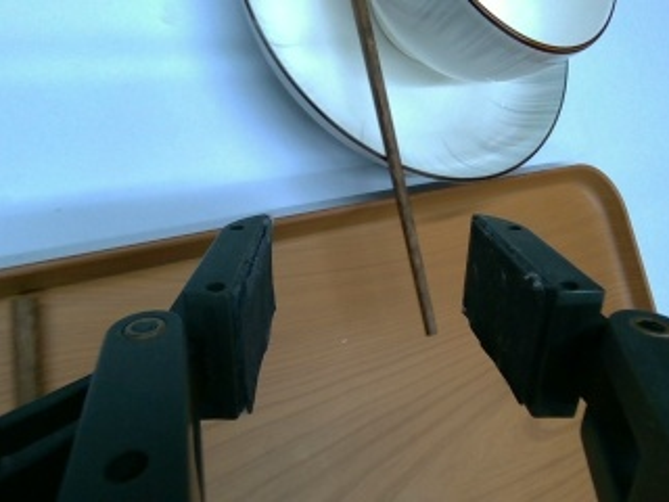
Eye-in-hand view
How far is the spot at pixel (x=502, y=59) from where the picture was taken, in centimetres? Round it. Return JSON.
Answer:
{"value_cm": 17}
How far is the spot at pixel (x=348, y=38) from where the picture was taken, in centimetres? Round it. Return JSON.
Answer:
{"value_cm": 20}
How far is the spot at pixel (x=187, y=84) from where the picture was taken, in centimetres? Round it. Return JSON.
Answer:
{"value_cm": 18}
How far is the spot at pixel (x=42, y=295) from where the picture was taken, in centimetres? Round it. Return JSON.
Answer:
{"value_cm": 14}
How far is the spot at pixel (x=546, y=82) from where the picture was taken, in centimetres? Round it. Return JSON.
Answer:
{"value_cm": 23}
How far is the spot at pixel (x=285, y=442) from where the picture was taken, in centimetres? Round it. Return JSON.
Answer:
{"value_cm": 17}
